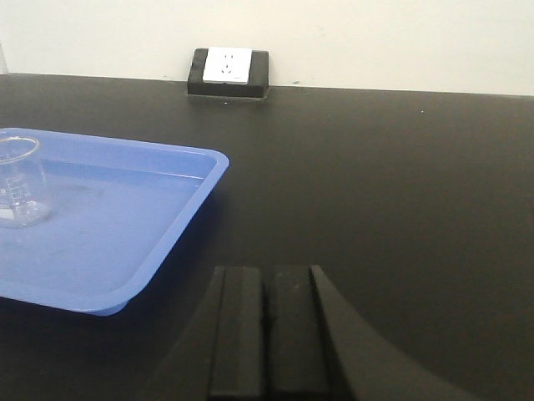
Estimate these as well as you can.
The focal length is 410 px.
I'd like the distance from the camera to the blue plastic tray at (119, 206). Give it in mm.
433 mm.

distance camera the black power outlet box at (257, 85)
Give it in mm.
766 mm.

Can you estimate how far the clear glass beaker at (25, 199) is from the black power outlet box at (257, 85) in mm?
468 mm.

